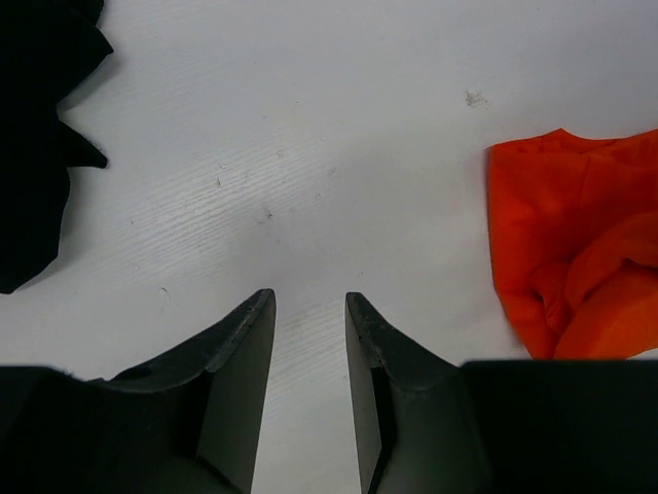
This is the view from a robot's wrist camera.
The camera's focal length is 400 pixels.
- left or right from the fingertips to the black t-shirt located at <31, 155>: Left.
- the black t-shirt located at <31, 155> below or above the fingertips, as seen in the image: Above.
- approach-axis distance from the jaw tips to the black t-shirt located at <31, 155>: 11.4 cm.
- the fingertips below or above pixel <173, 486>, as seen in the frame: Above.
